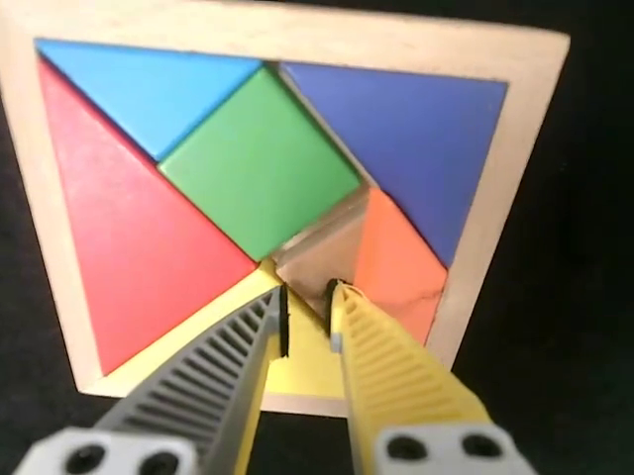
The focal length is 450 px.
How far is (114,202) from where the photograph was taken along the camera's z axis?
4.53 inches

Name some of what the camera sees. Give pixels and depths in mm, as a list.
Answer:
- green square [260, 163]: 108 mm
- light blue triangle [150, 83]: 101 mm
- dark blue triangle [426, 139]: 104 mm
- square wooden tray [298, 38]: 95 mm
- red triangle [110, 238]: 121 mm

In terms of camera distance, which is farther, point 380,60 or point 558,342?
point 558,342

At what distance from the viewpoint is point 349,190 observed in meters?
0.110

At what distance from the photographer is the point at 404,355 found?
96 millimetres

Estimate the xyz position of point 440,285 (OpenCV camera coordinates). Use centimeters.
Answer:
(3.6, 1.4, 12.3)

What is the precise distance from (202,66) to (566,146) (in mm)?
84

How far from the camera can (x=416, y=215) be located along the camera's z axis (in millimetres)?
113

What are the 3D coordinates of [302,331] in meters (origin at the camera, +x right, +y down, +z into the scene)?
(-0.001, 0.029, 0.133)

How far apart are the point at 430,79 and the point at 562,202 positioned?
4.6 centimetres

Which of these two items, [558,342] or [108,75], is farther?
[558,342]

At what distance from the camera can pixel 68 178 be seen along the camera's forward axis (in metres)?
0.113

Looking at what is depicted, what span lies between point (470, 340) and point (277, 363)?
0.191 ft

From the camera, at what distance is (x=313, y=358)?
0.454 ft

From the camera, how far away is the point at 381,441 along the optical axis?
7.2 cm

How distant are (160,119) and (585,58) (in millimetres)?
94

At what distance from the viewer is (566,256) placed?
0.117 m
